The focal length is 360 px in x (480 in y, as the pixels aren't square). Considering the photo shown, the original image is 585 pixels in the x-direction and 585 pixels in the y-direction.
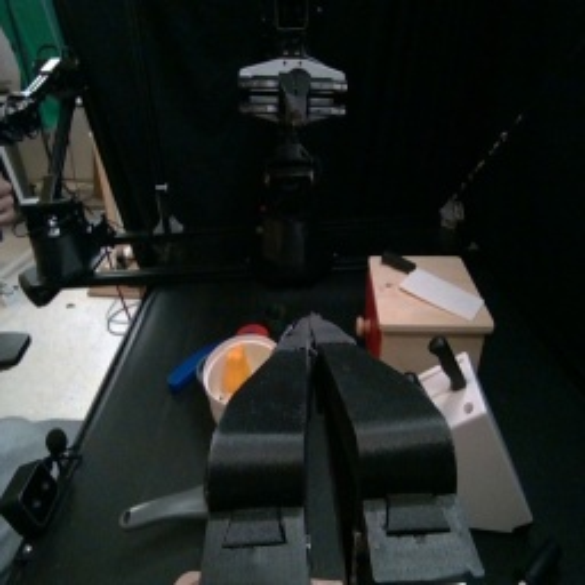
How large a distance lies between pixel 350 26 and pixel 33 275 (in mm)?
837

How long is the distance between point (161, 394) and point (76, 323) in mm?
2013

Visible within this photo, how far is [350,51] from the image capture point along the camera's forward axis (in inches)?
30.54

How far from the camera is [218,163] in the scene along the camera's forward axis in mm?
869

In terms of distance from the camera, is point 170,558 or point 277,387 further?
point 170,558

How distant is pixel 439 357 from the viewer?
34.5cm

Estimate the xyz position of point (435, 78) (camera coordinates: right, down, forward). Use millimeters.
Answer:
(307, -345, 776)

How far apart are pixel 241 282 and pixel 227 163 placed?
239 mm

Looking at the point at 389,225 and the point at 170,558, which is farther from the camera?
the point at 389,225

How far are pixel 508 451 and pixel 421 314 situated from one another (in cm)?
16.6

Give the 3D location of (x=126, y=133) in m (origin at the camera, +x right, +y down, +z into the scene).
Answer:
(-0.404, -0.284, 0.860)

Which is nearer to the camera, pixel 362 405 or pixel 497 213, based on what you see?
pixel 362 405

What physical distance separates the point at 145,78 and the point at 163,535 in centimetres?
70.4

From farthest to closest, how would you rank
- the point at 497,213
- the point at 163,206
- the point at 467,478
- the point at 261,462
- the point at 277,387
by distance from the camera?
1. the point at 163,206
2. the point at 497,213
3. the point at 467,478
4. the point at 277,387
5. the point at 261,462

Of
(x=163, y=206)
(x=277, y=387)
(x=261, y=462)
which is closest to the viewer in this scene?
(x=261, y=462)

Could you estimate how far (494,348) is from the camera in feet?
1.965

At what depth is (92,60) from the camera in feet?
2.626

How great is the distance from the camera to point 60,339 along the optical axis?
2.091 m

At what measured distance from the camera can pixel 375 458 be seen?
0.234 ft

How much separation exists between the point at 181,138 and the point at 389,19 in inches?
19.79

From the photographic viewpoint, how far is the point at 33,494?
39.4 cm

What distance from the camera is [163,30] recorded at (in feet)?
2.520

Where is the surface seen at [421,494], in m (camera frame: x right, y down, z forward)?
(0.025, 0.031, 0.071)
